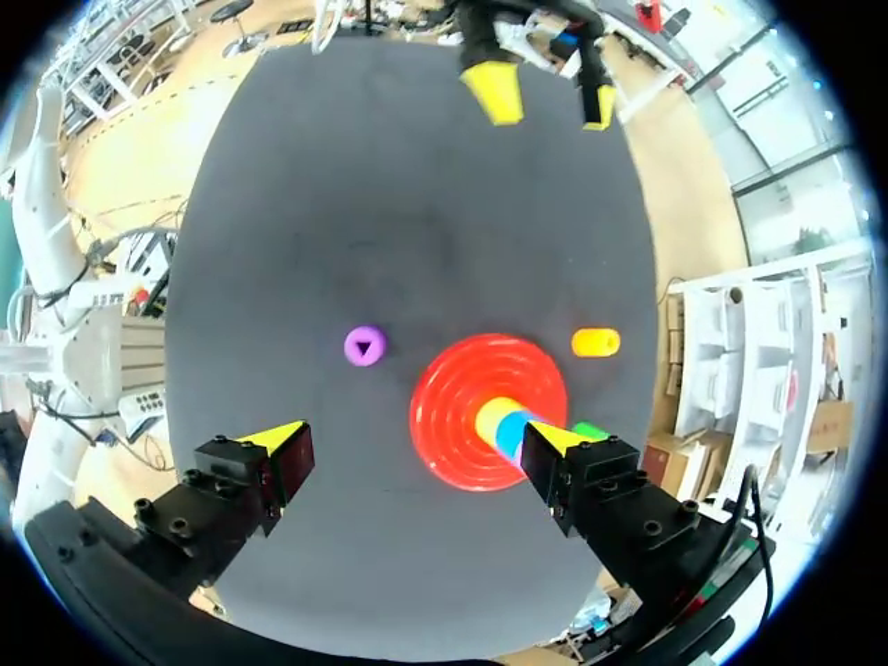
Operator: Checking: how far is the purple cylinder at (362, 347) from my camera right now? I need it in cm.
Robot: 23.9 centimeters
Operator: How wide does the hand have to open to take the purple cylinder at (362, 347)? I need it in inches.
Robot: 1.3 inches
